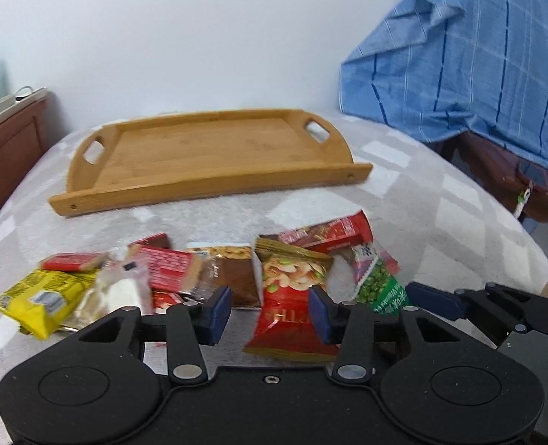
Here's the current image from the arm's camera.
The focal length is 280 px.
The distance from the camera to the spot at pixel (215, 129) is 44.7 cm.
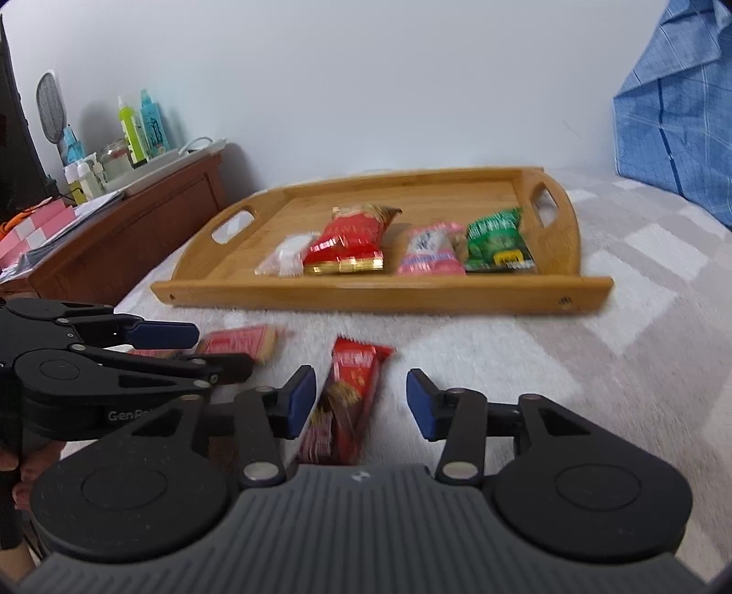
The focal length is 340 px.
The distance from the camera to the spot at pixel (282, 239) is 35.4 cm.
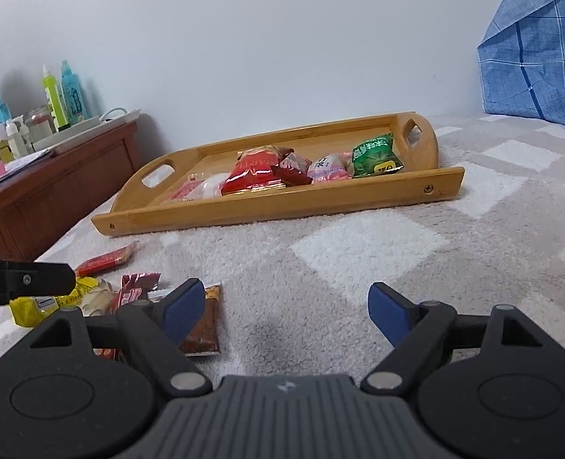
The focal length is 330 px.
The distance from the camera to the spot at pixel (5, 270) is 12.7 cm.
